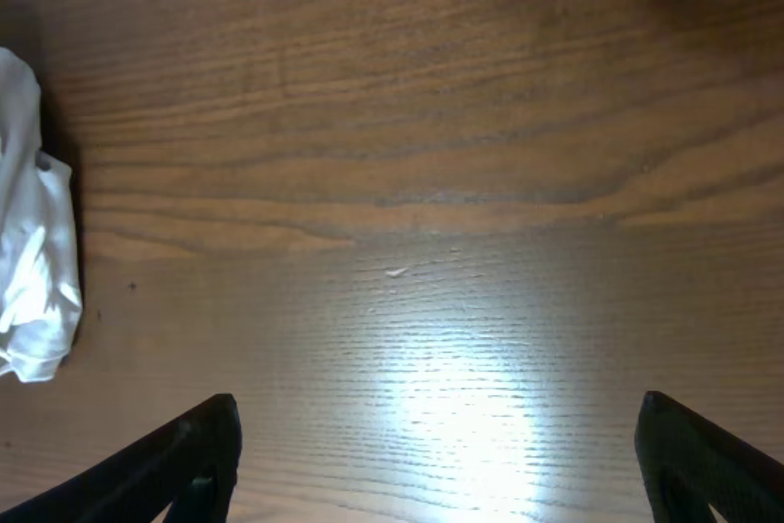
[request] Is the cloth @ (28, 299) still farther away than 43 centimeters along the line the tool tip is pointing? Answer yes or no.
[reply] No
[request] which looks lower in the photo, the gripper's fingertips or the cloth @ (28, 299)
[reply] The gripper's fingertips
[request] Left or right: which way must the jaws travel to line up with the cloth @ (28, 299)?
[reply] Left
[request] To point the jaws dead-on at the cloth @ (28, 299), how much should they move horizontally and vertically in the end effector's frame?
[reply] 26.0 centimeters left, 7.5 centimeters down
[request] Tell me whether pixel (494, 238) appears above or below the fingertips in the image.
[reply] Above
